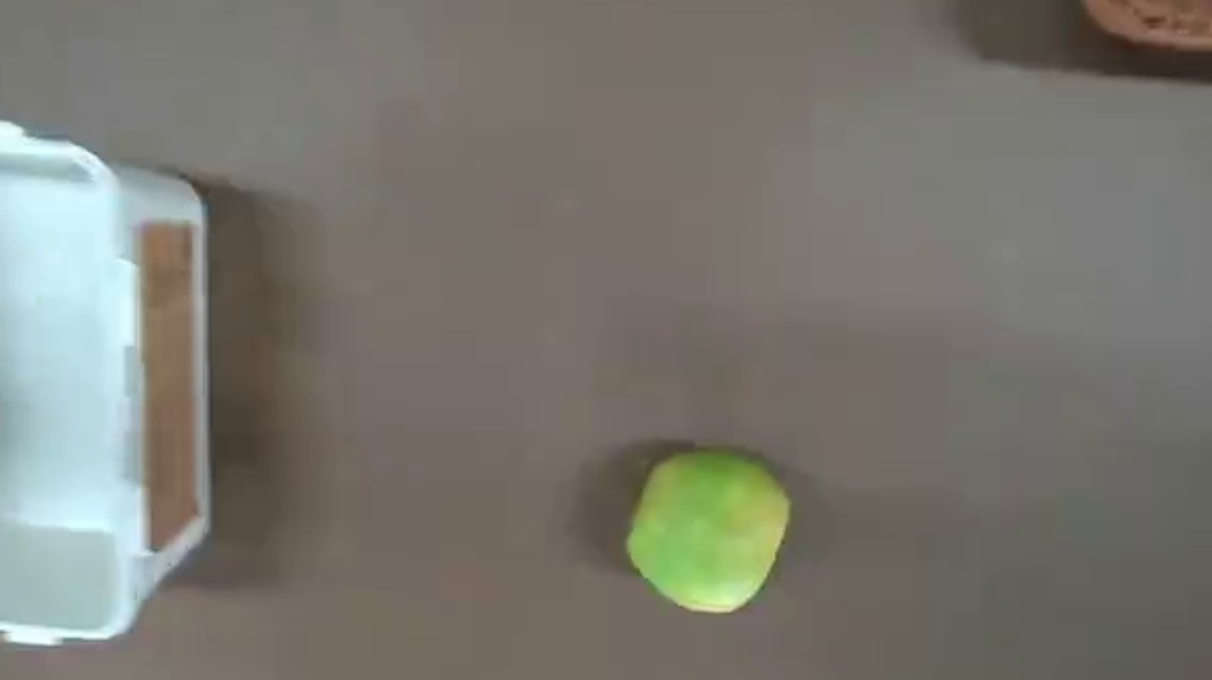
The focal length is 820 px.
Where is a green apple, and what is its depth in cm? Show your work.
Position in the image: (710, 529)
Edges: (681, 607), (733, 453)
Size in pixels = sqrt((733 - 681)^2 + (607 - 453)^2) = 163 px
Real size ≈ 8.2 cm
Depth = focal length * real size / size in pixels = 820 * 8.2 / 163 = 41.3 cm
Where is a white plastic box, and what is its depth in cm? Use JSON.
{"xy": [15, 376], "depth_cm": 45.1}
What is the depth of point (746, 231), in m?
0.425
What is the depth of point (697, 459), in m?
0.417
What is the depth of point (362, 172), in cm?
42.2
